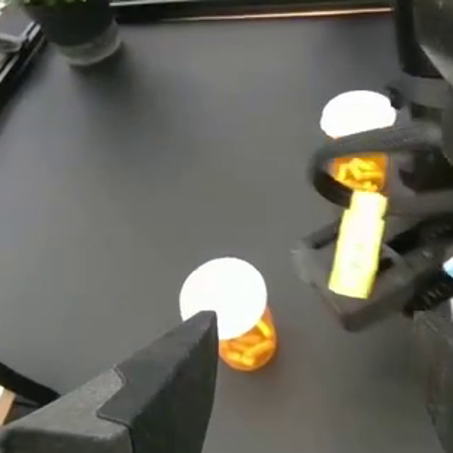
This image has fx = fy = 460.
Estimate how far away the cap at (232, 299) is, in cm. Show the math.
Actual size ≈ 4.7 cm
Opposite edges: (187, 275), (262, 316)
Apparent size = √((262 - 187)² + (316 - 275)²) = 85 px
Depth = focal length × actual size / apparent size = 460 × 4.7 / 85 = 25.4 cm
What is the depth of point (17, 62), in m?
0.497
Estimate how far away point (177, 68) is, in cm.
46.6
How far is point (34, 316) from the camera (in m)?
0.333
